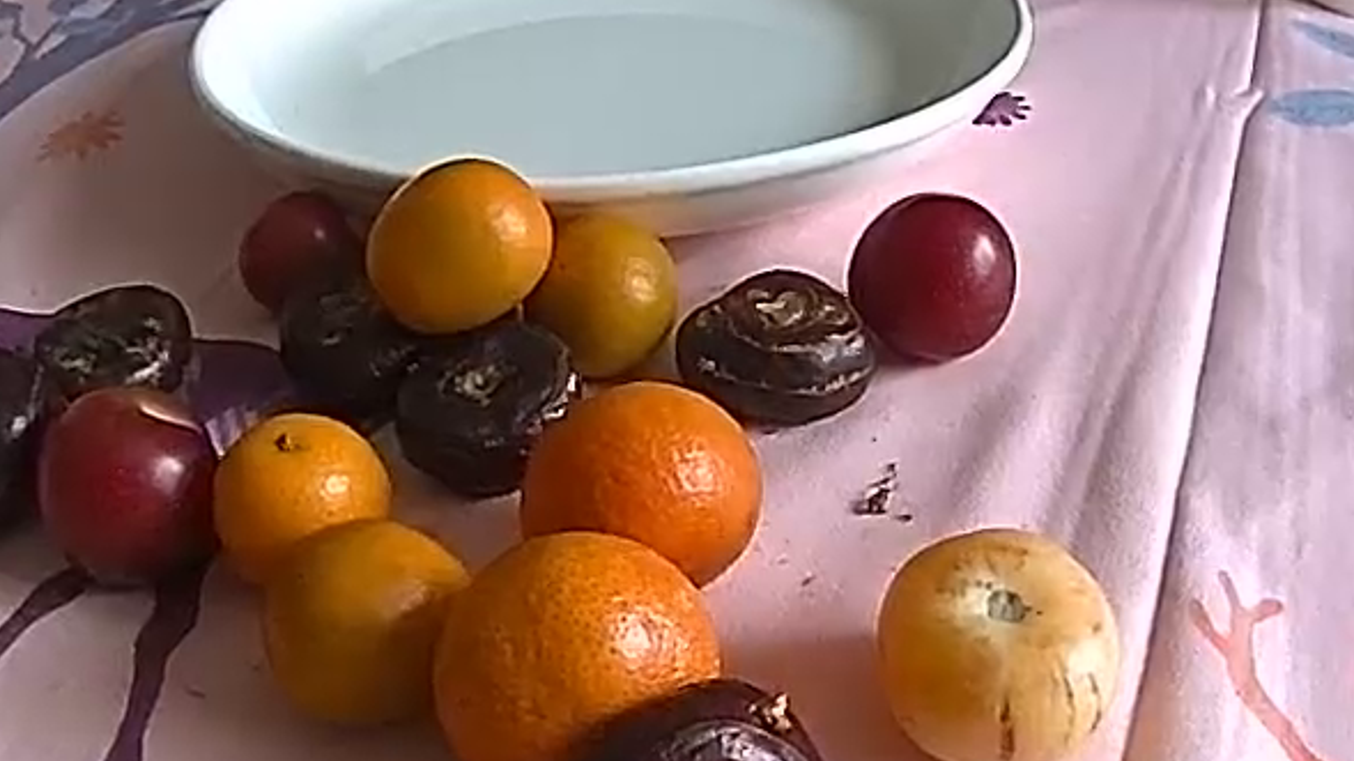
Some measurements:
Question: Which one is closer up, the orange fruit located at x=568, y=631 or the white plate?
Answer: The orange fruit.

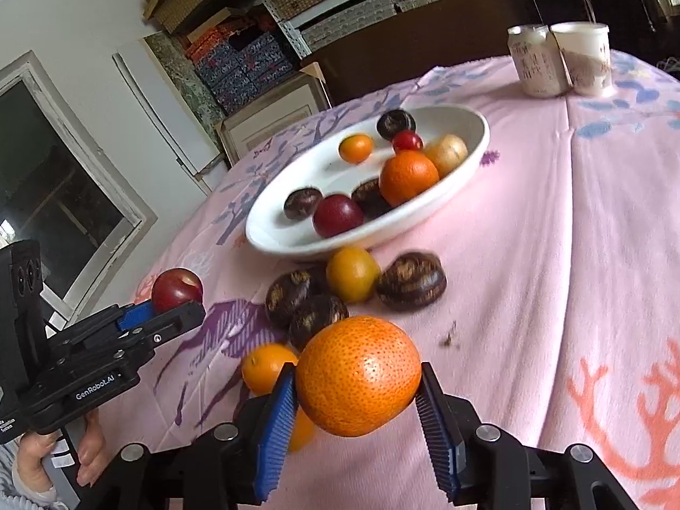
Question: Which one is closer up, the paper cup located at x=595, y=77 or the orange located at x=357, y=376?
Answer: The orange.

